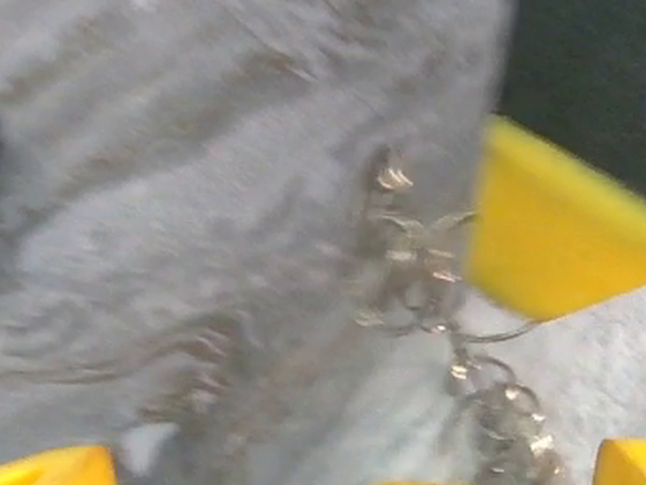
Can you tell how far point (224, 366) is from the camera?
[A] 0.30 metres
[B] 1.33 metres
[C] 0.63 metres
[D] 2.82 metres
[A]
Which is closest to the camera between point (421, 372) and point (271, 12)?
[A] point (271, 12)
[B] point (421, 372)
[B]
Estimate the distance from the camera to point (421, 0).
[A] 0.38 metres
[B] 0.24 metres
[A]
Find the distance between point (546, 99) and the camera.
[A] 0.10 metres
[B] 0.38 metres
[C] 0.19 metres
[A]
